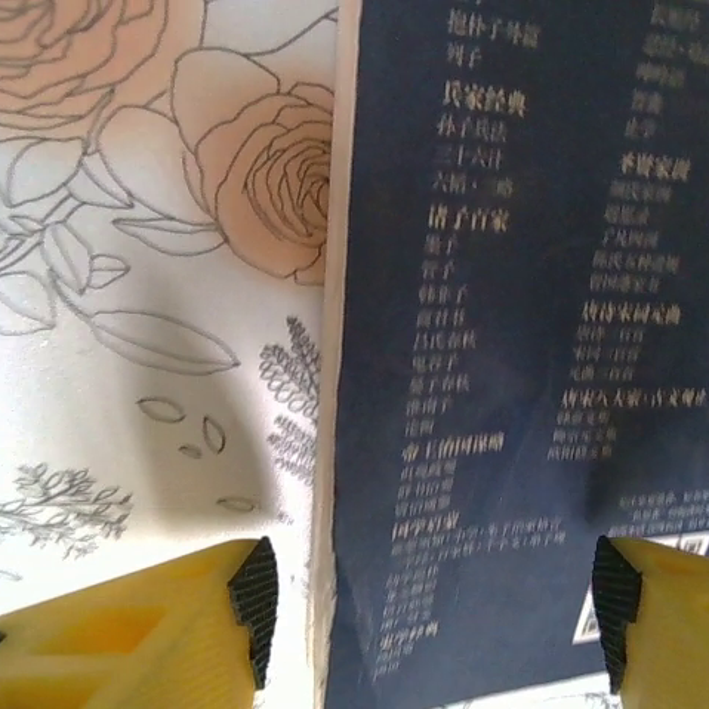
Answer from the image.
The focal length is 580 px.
[INFO] the cover seen at (610, 295) depth from viewpoint: 8 centimetres
[INFO] the cover seen at (610, 295) vertical misalignment, end effector frame: Up by 4 centimetres
[INFO] required lateral move for the cover seen at (610, 295): Right
